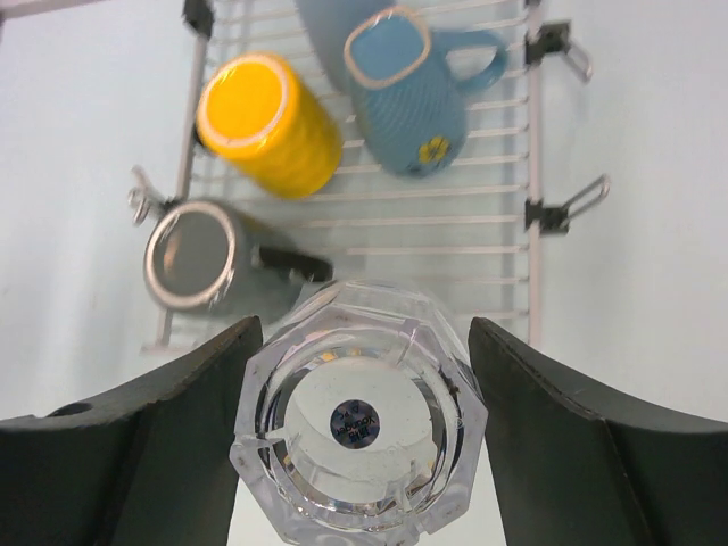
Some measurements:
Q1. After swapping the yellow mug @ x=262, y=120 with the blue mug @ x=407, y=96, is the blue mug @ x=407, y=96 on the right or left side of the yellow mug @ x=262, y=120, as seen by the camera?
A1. Left.

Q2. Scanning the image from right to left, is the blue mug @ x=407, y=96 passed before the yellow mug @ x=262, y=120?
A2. Yes.

